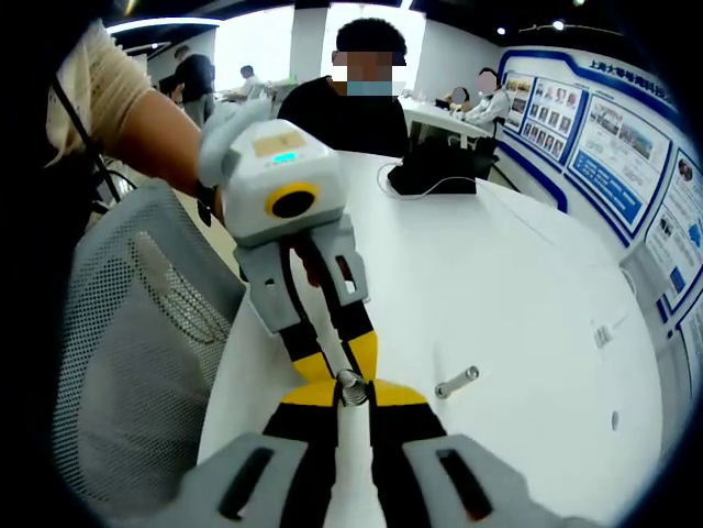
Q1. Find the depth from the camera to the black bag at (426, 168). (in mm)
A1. 406

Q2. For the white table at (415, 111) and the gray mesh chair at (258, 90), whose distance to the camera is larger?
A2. gray mesh chair

